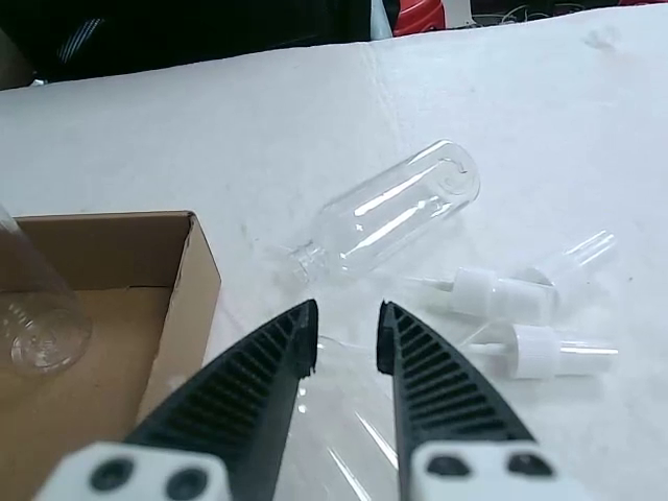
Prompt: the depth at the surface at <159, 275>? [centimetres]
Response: Approximately 31.1 cm.

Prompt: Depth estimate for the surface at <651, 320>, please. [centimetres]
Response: I'd say 26.9 cm.

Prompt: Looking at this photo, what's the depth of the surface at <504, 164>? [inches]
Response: About 14.3 in.

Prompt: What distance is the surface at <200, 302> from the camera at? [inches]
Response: Approximately 10.6 in.

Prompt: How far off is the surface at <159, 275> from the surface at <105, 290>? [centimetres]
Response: It comes to 4.6 cm.

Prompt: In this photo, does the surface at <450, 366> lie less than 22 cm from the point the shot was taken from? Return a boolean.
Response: True

